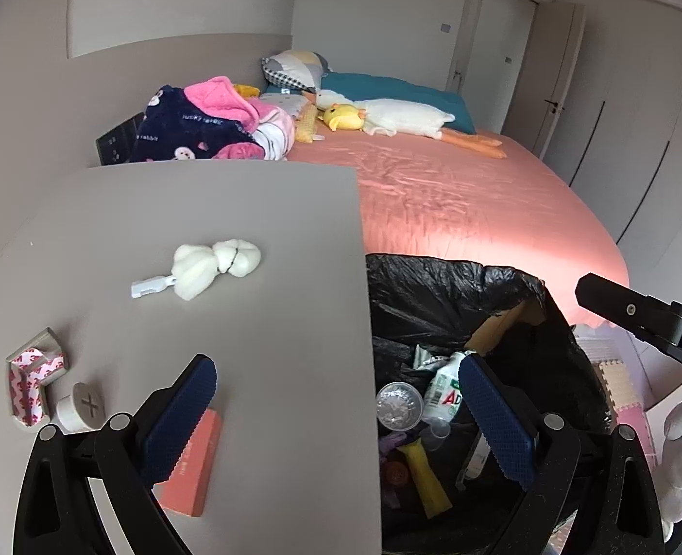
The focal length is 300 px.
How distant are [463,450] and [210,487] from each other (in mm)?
425

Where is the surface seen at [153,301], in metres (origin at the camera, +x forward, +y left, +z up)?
(0.209, 0.152, -0.019)

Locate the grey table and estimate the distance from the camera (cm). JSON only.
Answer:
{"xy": [241, 243], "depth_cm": 24.0}

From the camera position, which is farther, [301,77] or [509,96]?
[509,96]

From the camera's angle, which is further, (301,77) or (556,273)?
(301,77)

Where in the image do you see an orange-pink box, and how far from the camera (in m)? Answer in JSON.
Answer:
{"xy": [193, 473], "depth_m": 0.119}

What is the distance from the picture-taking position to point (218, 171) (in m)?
0.366

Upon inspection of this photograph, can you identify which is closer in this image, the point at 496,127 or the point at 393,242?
the point at 393,242

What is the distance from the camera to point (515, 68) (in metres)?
2.945

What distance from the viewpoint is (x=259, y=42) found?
123.0cm

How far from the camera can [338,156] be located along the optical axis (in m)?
1.100

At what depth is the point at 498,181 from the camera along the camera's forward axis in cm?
119.4

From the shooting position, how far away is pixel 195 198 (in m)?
0.316

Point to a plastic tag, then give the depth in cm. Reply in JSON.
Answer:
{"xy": [151, 286], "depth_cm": 20.6}

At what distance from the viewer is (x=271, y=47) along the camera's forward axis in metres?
1.500

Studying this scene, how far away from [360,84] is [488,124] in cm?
304.4

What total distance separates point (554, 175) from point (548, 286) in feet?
3.392

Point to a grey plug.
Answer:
(81, 406)

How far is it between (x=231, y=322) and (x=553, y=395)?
1.462ft

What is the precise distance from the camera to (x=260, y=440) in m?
0.153

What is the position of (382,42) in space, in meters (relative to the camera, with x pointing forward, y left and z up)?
(2.126, -0.386, 2.165)

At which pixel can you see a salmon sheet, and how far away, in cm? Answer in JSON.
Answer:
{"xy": [474, 201], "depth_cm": 102.1}

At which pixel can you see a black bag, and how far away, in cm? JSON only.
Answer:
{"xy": [438, 282], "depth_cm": 43.7}
